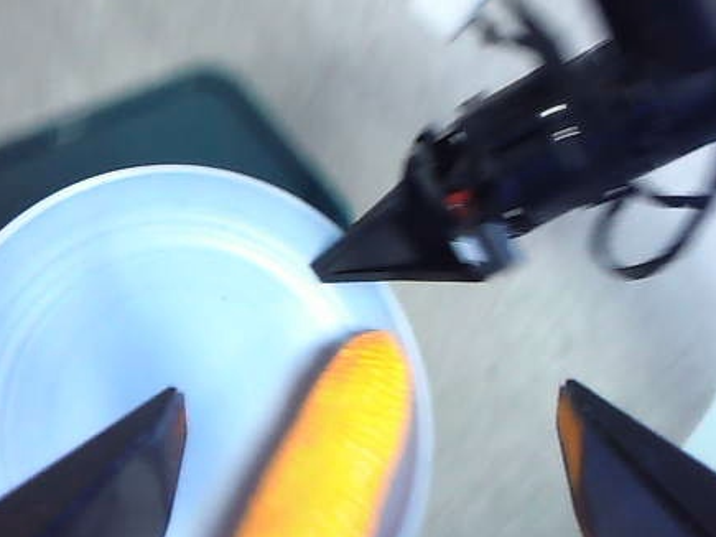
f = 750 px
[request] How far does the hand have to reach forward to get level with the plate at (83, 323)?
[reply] 16.2 cm
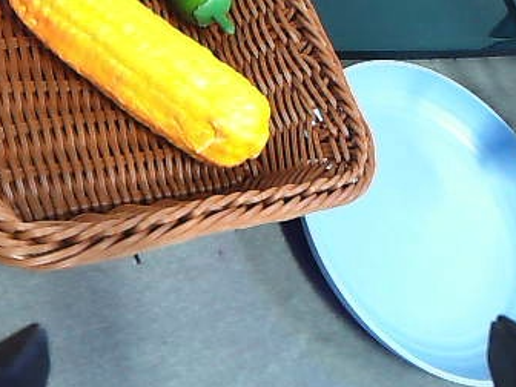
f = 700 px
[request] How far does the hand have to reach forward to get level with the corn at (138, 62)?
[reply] 19.9 cm
